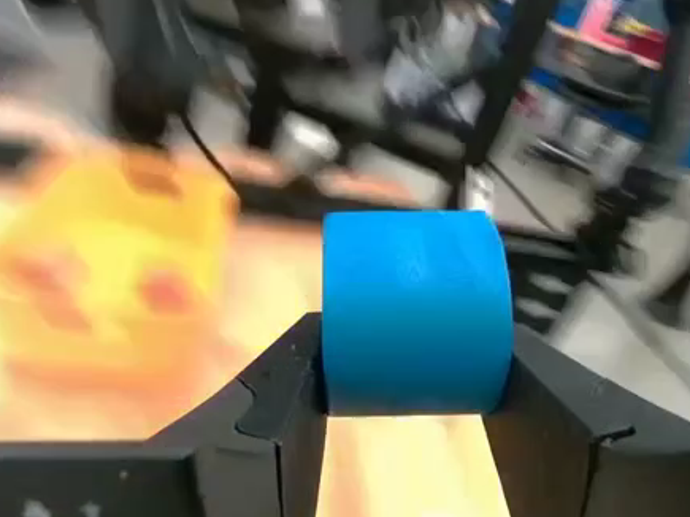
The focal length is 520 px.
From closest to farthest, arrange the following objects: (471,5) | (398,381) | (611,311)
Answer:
1. (398,381)
2. (471,5)
3. (611,311)

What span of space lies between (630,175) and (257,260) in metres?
0.489

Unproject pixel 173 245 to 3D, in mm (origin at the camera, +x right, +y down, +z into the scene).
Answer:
(-160, -13, 482)

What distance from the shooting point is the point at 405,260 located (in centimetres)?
8.3

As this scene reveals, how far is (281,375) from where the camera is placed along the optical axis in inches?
3.01

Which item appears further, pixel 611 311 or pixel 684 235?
pixel 684 235

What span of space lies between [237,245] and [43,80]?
2.806 m

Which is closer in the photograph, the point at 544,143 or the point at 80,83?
the point at 80,83

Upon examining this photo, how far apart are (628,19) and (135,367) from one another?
4693mm

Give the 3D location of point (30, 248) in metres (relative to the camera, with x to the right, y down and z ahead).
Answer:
(-0.226, -0.007, 0.370)

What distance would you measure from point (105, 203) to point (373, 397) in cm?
43.6

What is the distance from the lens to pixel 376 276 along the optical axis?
0.081 meters

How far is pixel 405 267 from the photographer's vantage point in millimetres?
82

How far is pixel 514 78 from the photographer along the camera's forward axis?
525 mm

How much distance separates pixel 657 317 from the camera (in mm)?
2460

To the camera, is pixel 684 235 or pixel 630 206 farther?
pixel 684 235

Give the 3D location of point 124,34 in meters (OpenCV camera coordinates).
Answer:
(-0.061, -0.062, 0.142)

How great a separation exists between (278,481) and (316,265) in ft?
1.545

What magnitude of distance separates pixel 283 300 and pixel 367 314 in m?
0.393

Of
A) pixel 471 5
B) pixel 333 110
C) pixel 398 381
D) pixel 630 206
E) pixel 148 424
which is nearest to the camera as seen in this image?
pixel 398 381

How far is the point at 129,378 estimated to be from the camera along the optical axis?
1.150 feet

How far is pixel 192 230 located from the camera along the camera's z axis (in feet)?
1.575

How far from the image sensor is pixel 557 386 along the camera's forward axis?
72mm
